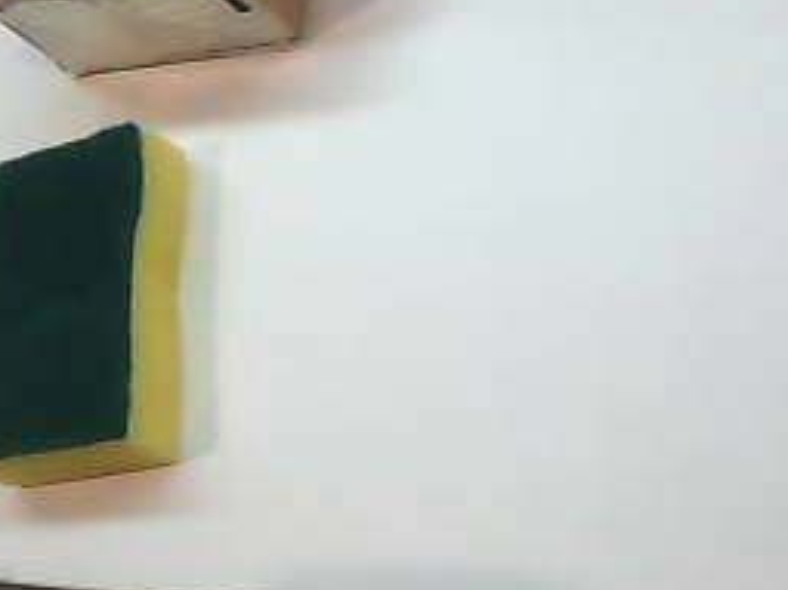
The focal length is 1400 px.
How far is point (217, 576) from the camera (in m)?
0.407
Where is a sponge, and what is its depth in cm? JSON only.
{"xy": [72, 387], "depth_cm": 42.0}
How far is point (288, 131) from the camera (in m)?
0.436
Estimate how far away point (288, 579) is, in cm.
39.2
